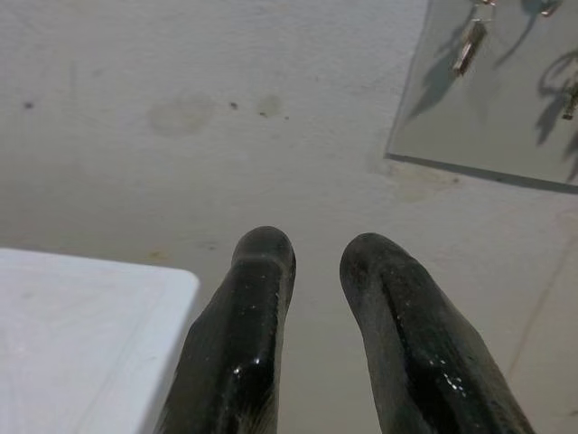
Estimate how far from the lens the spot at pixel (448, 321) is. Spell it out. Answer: sixty-three millimetres
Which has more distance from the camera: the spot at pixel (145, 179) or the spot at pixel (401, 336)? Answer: the spot at pixel (145, 179)
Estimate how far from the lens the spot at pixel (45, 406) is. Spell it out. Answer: two hundred thirty-four millimetres
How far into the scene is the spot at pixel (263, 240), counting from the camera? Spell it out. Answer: ninety-three millimetres
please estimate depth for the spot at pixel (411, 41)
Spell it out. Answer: three hundred ninety-six millimetres
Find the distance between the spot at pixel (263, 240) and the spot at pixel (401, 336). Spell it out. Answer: forty-three millimetres
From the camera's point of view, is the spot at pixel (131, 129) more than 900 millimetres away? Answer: nope
